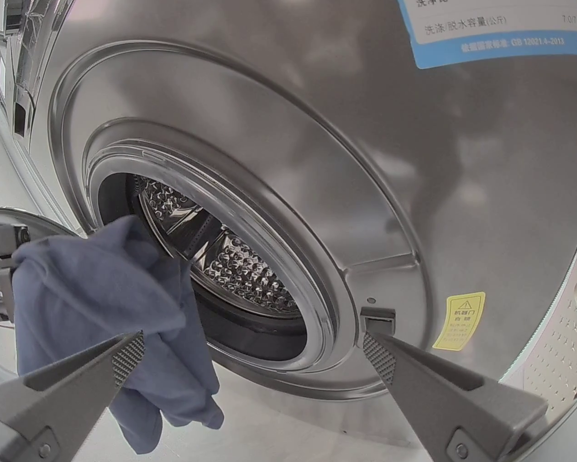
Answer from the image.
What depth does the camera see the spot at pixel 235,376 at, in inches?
19.6 in
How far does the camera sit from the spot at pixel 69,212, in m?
0.292 m
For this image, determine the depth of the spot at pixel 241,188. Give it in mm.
128 mm
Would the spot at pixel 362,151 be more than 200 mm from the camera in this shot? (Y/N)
N
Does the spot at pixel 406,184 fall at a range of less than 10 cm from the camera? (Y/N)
Y
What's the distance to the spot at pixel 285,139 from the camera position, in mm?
94 mm
